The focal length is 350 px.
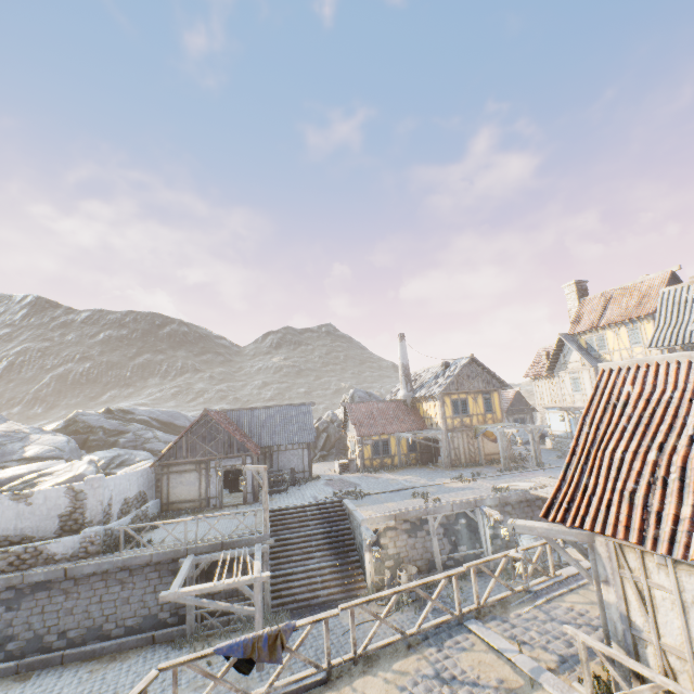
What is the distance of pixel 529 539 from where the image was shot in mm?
16766

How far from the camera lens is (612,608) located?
602cm

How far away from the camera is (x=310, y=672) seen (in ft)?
23.3

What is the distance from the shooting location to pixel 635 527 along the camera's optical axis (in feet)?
18.7

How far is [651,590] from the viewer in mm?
5516

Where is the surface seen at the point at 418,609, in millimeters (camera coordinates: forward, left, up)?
(14836, -3037, -11243)

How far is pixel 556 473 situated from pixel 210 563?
21.6 m

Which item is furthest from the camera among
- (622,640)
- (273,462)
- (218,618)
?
(273,462)

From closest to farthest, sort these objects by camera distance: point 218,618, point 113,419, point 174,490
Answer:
1. point 218,618
2. point 174,490
3. point 113,419

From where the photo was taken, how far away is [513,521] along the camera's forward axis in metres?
7.15

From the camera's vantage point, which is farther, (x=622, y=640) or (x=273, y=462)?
(x=273, y=462)

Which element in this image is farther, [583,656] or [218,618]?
[218,618]

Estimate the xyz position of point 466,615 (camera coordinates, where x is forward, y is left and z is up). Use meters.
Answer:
(8.88, -3.07, -6.87)

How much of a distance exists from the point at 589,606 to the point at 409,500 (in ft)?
37.4

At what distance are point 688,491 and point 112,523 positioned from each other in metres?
20.6

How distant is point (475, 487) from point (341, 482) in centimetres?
962

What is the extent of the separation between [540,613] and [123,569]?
15724 mm

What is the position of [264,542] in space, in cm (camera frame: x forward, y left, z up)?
(1598, 382, -902)

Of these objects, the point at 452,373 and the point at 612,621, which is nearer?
the point at 612,621

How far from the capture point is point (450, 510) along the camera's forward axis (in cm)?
1820

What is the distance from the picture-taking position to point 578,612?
28.4 feet

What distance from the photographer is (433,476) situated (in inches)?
993

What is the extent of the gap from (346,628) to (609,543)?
39.8 ft
